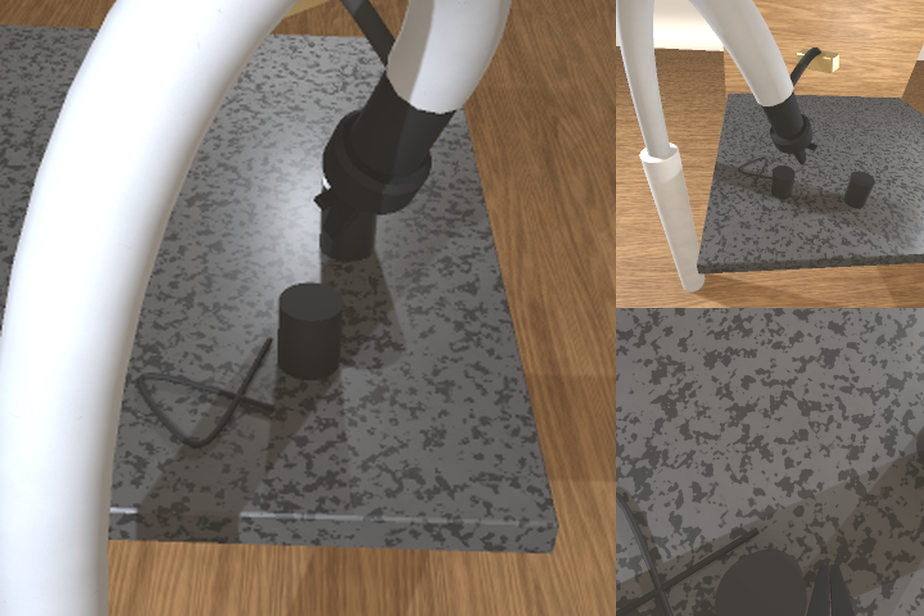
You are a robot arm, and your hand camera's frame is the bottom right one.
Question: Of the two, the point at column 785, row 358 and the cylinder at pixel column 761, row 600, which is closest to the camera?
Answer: the cylinder at pixel column 761, row 600

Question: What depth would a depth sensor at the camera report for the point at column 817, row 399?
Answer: about 27.7cm

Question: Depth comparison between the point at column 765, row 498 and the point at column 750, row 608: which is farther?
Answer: the point at column 765, row 498

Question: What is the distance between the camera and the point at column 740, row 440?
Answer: about 27.4cm

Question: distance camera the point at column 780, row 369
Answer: about 28.3cm

